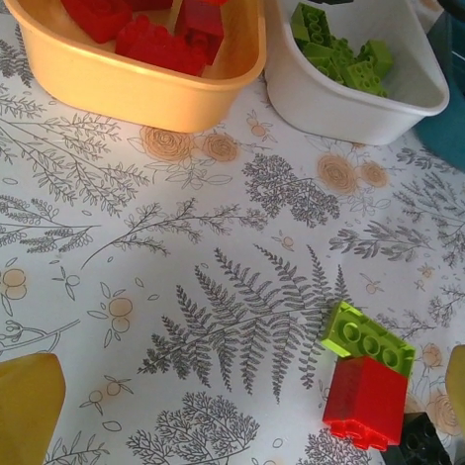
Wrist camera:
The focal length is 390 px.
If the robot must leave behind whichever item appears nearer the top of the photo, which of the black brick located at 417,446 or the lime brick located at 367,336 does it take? The black brick.
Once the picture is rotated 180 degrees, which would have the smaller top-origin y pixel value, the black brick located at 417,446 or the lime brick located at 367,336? The black brick.
